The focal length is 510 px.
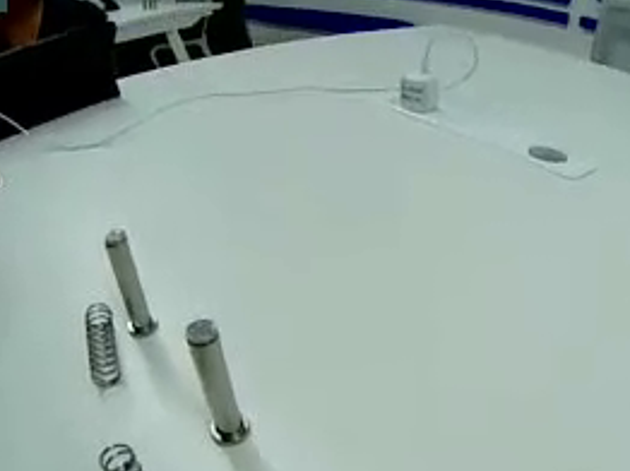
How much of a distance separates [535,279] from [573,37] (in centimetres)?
220.5

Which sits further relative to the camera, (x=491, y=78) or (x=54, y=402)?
(x=491, y=78)

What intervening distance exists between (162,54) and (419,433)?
248.6 centimetres

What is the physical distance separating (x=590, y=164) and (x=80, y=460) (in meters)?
0.46

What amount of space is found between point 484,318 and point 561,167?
236 mm

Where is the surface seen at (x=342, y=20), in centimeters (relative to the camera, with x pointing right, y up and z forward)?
(15.9, 151.9, 334.5)

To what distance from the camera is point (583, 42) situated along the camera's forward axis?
194.2 cm

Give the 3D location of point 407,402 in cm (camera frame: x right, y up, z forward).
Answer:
(4.0, -7.3, 21.0)

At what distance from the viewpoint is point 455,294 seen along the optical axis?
272 mm

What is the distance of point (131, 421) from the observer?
0.21 m

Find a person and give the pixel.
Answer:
(42, 10)

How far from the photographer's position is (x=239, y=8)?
8.106 ft

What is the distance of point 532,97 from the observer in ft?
2.04

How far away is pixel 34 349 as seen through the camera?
0.25 m

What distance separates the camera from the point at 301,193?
38.9cm

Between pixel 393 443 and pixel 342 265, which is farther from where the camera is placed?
pixel 342 265

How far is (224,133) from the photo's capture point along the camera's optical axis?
521 mm

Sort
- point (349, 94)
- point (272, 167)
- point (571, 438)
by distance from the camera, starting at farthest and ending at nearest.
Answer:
point (349, 94) > point (272, 167) > point (571, 438)
